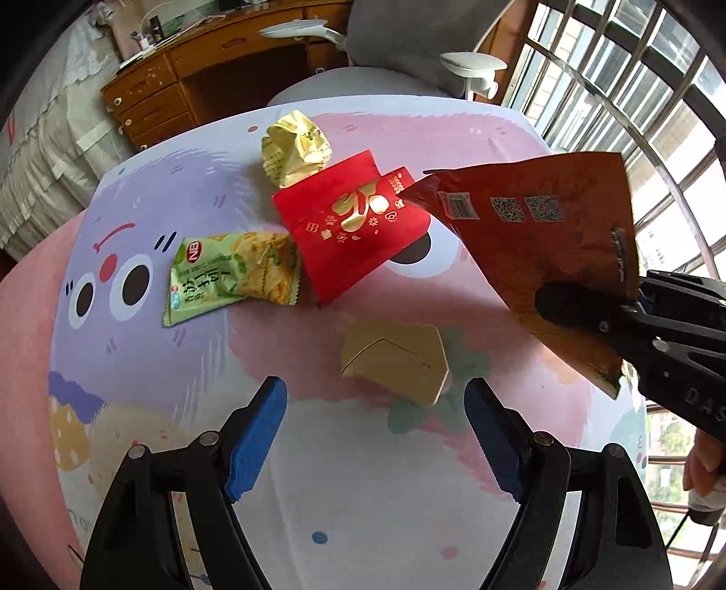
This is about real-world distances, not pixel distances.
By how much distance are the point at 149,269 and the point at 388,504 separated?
0.31 metres

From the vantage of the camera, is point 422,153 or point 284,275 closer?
point 284,275

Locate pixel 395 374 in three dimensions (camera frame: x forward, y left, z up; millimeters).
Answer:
(167, -15, -40)

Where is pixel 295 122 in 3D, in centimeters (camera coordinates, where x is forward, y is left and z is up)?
(20.8, 6.8, 17.0)

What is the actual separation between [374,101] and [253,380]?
369mm

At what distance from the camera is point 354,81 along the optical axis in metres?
0.65

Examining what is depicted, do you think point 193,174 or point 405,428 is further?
point 193,174

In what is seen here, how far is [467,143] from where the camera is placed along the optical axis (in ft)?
0.95

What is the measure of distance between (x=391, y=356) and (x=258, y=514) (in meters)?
0.17

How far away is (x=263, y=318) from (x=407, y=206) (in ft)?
0.46

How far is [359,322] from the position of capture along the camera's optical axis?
0.21 meters

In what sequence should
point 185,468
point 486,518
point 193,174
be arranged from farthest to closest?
point 193,174 > point 486,518 > point 185,468

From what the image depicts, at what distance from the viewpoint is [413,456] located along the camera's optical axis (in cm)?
18.3

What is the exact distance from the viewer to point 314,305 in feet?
0.71

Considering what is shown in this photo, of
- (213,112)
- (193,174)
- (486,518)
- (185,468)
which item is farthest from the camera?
(213,112)

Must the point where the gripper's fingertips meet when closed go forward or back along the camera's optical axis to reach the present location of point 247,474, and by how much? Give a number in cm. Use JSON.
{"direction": "back", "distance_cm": 5.8}

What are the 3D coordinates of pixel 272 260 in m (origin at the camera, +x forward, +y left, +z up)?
(0.196, 0.072, 0.036)

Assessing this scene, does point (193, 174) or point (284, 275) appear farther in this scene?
point (193, 174)

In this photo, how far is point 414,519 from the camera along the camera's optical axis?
0.17 metres

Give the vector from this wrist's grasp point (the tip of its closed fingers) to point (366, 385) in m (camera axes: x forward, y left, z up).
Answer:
(0.068, 0.002, -0.021)

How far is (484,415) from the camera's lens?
9.6 centimetres

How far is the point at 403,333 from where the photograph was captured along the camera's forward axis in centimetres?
17.0

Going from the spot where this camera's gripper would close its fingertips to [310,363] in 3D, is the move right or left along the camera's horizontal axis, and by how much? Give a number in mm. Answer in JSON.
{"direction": "left", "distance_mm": 44}

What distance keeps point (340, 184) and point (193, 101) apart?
1356mm

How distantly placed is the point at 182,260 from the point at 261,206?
92 mm

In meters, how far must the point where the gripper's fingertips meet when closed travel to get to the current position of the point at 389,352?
0.04

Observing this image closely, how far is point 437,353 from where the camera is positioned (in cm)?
15.9
